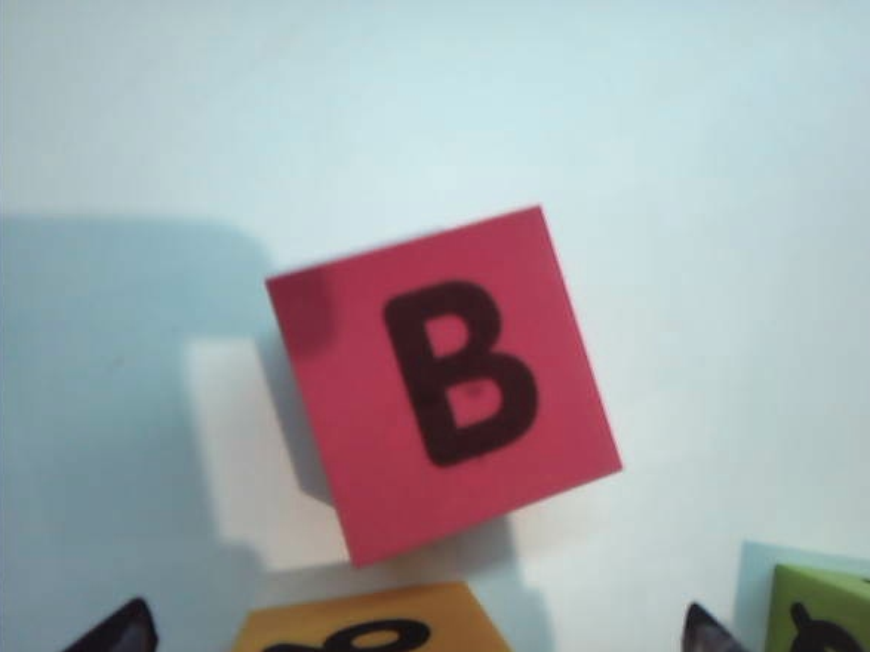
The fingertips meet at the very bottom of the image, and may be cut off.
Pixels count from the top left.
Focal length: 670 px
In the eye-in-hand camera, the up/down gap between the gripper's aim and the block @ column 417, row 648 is 2.6 centimeters down.
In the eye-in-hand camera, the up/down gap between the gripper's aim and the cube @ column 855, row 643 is 4.8 centimeters down.
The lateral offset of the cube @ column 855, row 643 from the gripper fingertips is 9.2 centimeters right.
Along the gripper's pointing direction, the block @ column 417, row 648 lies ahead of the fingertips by 1.7 centimeters.
